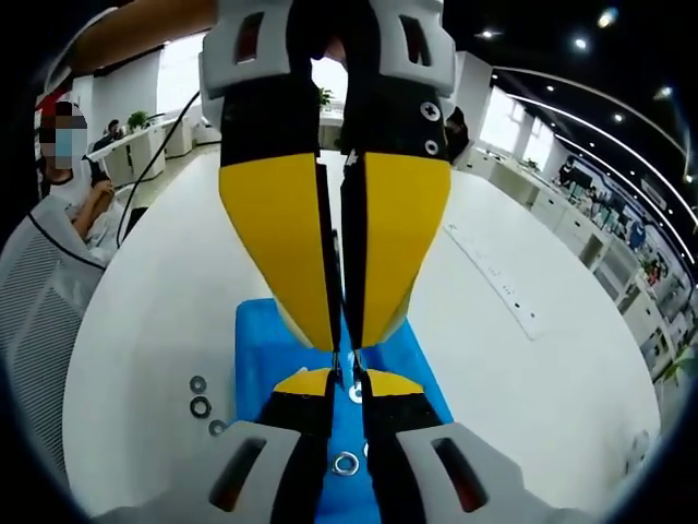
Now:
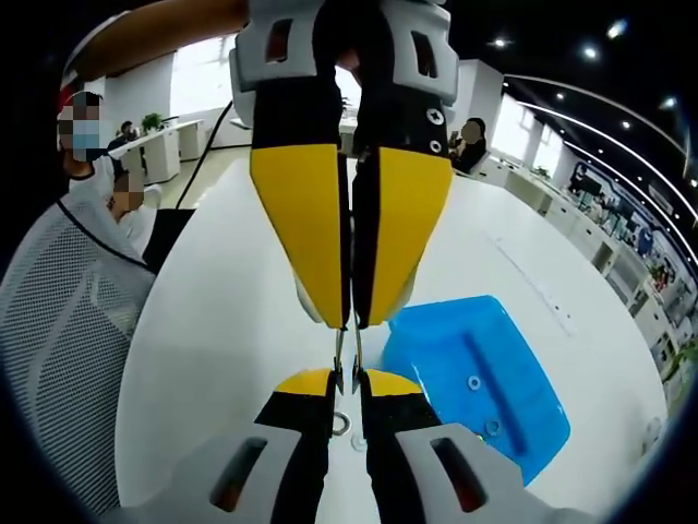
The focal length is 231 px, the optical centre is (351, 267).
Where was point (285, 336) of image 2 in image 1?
[180, 323]
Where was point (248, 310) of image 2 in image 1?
[159, 299]
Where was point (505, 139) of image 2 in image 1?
[494, 131]
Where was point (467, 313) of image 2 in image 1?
hidden
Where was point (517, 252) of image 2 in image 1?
[475, 241]
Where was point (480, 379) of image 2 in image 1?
hidden
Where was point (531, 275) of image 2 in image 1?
[488, 267]
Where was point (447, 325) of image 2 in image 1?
hidden
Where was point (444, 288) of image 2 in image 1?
hidden
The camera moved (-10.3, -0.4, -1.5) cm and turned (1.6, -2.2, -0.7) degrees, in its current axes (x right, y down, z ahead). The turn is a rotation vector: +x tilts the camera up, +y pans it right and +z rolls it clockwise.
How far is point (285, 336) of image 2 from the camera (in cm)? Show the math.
In image 1: (180, 323)
Lens distortion: too large to triangulate
Depth by eye ~ 19.7 cm
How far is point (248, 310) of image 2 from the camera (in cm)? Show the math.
In image 1: (159, 299)
Lens distortion: too large to triangulate
Depth by eye ~ 21.1 cm
